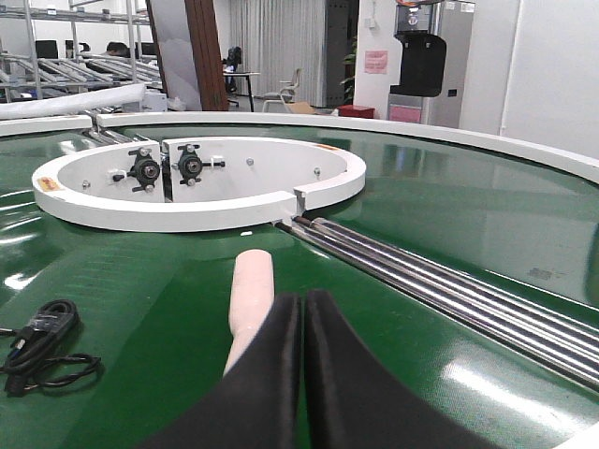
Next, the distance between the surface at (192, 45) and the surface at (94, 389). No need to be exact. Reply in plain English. Around 186 cm.
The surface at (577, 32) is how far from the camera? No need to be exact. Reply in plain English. 297 cm.
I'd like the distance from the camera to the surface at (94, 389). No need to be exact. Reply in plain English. 37 cm from the camera.
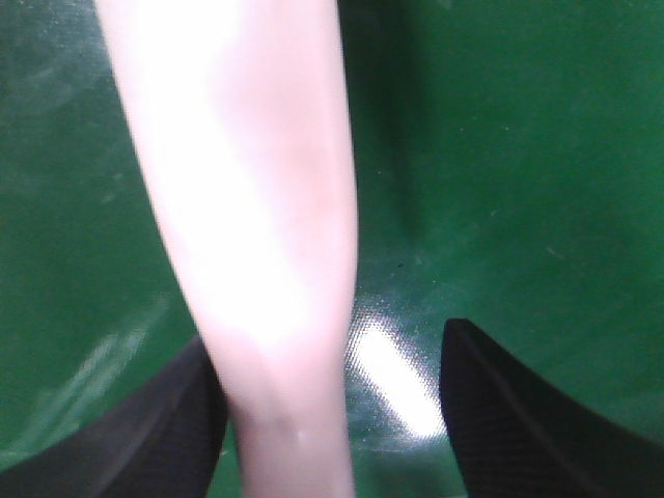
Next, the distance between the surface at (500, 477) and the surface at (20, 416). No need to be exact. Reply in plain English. Around 17 cm.
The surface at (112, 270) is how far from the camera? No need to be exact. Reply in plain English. 16 cm.
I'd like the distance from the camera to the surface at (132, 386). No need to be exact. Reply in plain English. 18 cm from the camera.
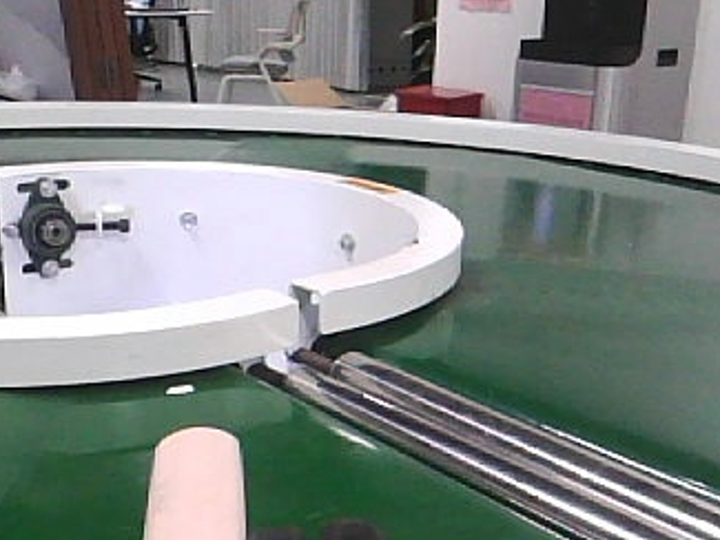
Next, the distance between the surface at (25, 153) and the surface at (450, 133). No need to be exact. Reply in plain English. Around 61 cm.
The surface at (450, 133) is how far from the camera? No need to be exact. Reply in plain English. 164 cm.
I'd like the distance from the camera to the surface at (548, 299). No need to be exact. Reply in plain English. 90 cm from the camera.
